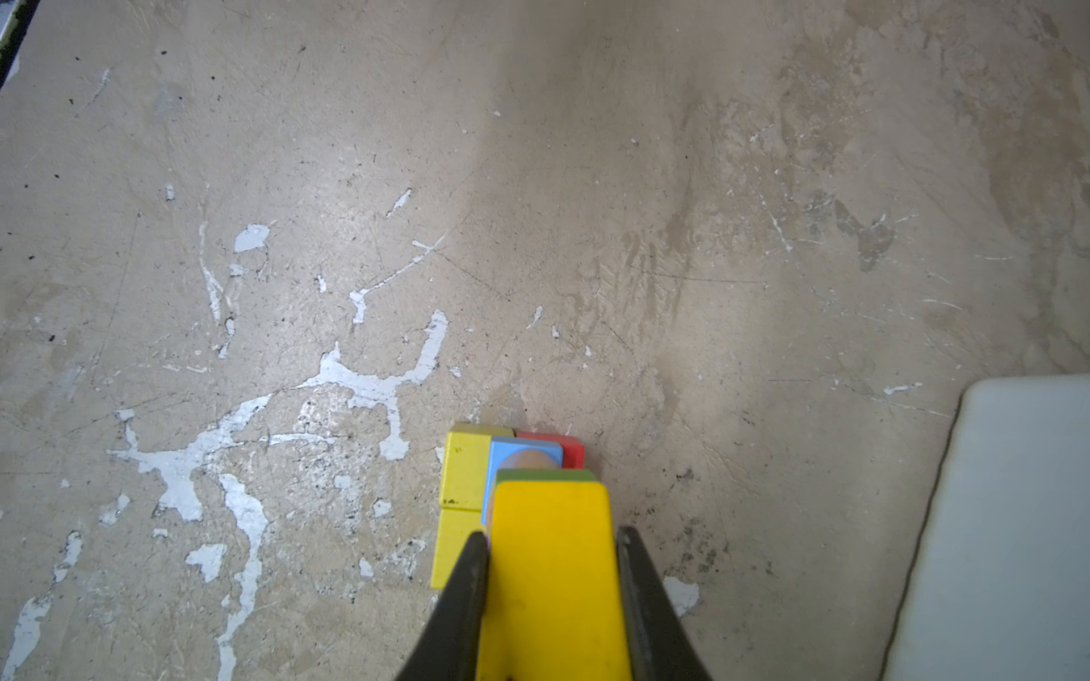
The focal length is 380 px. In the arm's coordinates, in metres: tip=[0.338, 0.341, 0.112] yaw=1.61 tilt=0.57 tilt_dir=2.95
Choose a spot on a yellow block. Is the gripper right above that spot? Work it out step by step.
Yellow block: pixel (554, 616)
Where the gripper would land: (539, 556)
Gap right in the picture ≈ 0.002 m
Gap up in the picture ≈ -0.007 m
Picture right, in the arm's axes = (cos(yaw), sin(yaw)) = (cos(1.61), sin(1.61)) = (-0.039, 0.999)
Picture up, in the arm's axes = (-sin(yaw), cos(yaw)) = (-0.999, -0.039)
Move = gap right * picture right + gap up * picture up = 0.002 * (-0.039, 0.999) + (-0.007) * (-0.999, -0.039) = (0.007, 0.002) m
New position = tip + move = (0.338, 0.341) + (0.007, 0.002) = (0.345, 0.343) m
Distance to move = sqrt(0.007^2 + 0.002^2) = 0.007 m
Lined up (within 0.02 m)? 0.007 < 0.02, so yes
